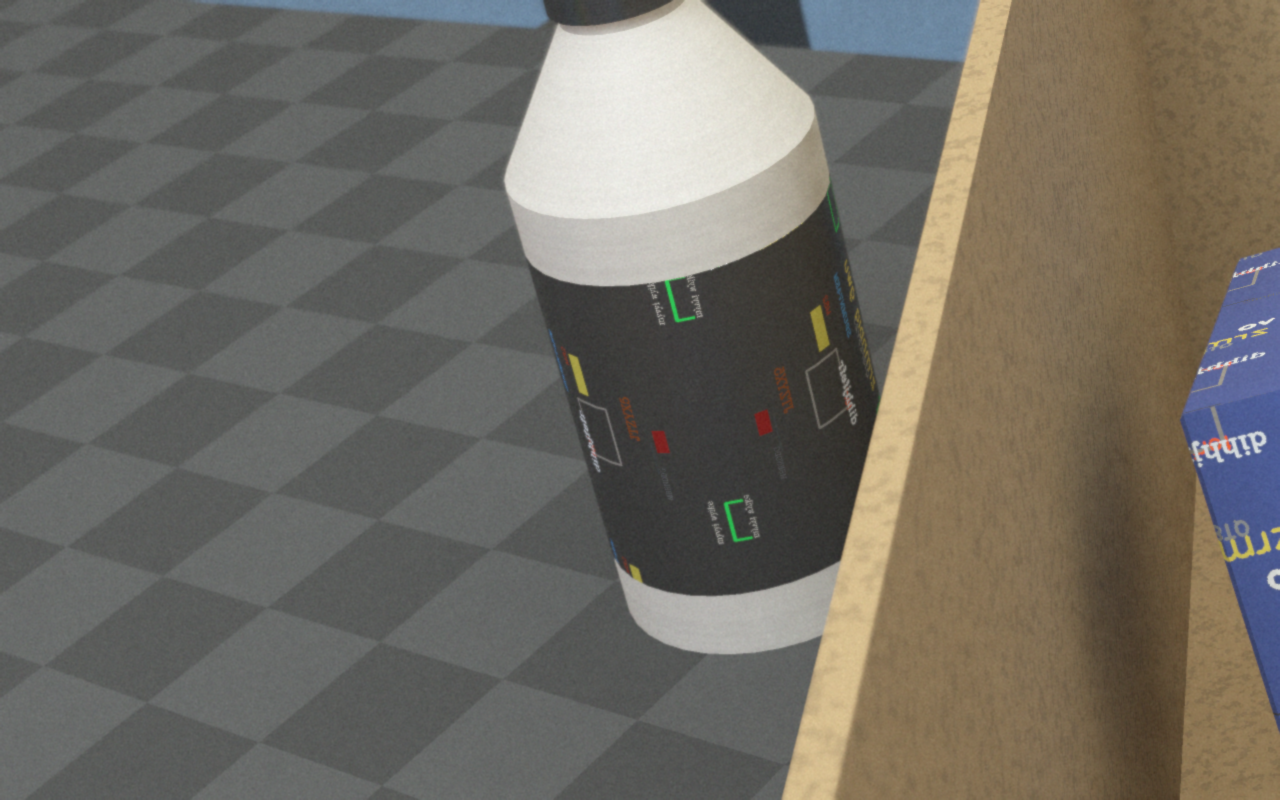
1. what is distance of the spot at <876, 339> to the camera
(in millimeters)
~653mm
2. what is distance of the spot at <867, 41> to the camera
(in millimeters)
~2608mm
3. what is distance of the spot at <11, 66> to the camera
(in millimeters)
~1010mm
